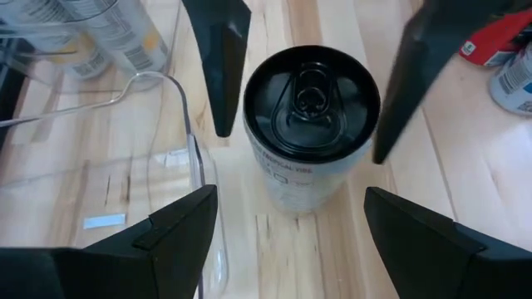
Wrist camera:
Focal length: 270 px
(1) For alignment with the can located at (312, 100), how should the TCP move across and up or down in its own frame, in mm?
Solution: 8 to the right; 37 up
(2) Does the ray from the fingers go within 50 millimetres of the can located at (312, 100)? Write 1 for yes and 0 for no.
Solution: 1
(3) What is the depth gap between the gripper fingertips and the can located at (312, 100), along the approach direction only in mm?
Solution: 17
